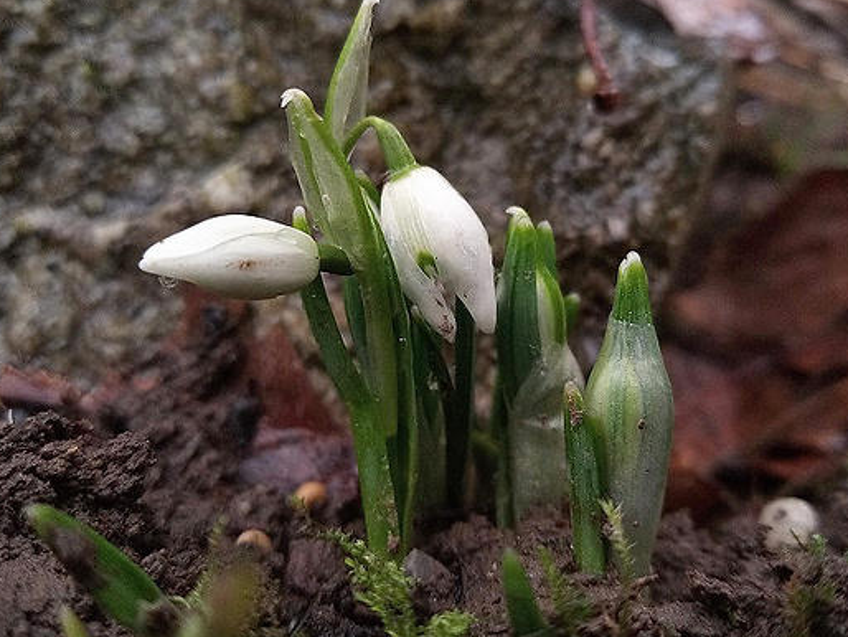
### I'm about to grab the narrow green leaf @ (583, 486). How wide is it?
0.4 centimetres, roughly.

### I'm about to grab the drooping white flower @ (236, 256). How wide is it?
0.9 centimetres, roughly.

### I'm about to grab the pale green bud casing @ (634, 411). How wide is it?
1.0 centimetres, roughly.

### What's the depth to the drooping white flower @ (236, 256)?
That's 17.6 centimetres.

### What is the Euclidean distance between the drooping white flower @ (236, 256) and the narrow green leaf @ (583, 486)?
About 4.9 centimetres apart.

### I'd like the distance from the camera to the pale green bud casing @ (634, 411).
Somewhere near 18.9 centimetres.

